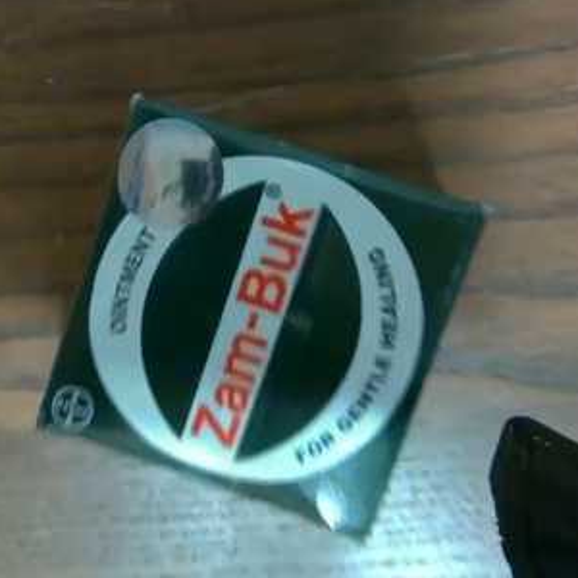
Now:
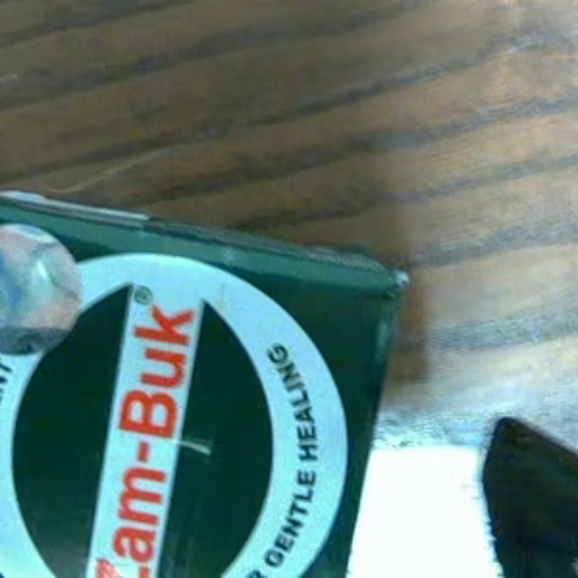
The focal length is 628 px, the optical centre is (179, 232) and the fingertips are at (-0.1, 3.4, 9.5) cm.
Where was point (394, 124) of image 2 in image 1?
[489, 92]
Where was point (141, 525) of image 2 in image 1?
[241, 381]
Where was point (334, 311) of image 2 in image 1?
[428, 228]
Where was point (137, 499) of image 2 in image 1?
[241, 360]
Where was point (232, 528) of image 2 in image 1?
[314, 394]
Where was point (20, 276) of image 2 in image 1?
[174, 162]
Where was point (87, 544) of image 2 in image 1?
[193, 390]
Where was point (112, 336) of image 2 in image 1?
[243, 221]
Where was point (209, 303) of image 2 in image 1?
[327, 206]
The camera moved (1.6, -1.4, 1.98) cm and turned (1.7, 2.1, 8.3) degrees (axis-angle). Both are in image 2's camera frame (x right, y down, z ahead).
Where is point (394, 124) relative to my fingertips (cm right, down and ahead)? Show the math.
Same point in image 1: (489, 92)
Lens distortion: small
Corrected for the turn = (489, 92) rotated by (-1.7, -2.1, -8.3) degrees = (437, 73)
Disparity in y = 73 - 124 = -51 px
Pixels from centre = 73 - 232 = -159 px
Depth = (focal length · move down - pixels from centre · move ahead) / disparity = (628 · (-1.4) - (-159) · 1.98) / (-51) = (-879.2 - (-314.82)) / (-51) = -564.38 / (-51) = 11.1 cm
Right of the camera = (x - centre x) · depth / focal length = (394 - 179) · 11.1 / 628 = 3.8 cm
Down from the camera = (y - centre y) · depth / focal length = (124 - 232) · 11.1 / 628 = -1.9 cm
From the fingertips = (right, down, depth) - fingertips = (3.8, -1.9, 11.1) - (-0.1, 3.4, 9.5) = (3.9, -5.3, 1.6) cm
Would closing now pinch that exact spot? no
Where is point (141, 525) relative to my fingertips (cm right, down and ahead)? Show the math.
Same point in image 1: (241, 381)
Lens distortion: small
Corrected for the turn = (241, 381) rotated by (-1.7, -2.1, -8.3) degrees = (241, 391)
Disparity in y = 391 - 525 = -134 px
Pixels from centre = 391 - 232 = 159 px
Depth = (focal length · move down - pixels from centre · move ahead) / disparity = (628 · (-1.4) - 159 · 1.98) / (-134) = (-879.2 - 314.82) / (-134) = -1194.02 / (-134) = 8.9 cm
Right of the camera = (x - centre x) · depth / focal length = (141 - 179) · 8.9 / 628 = -0.5 cm
Down from the camera = (y - centre y) · depth / focal length = (525 - 232) · 8.9 / 628 = 4.2 cm
From the fingertips = (right, down, depth) - fingertips = (-0.5, 4.2, 8.9) - (-0.1, 3.4, 9.5) = (-0.4, 0.8, -0.6) cm
Would closing now pinch that exact spot? yes
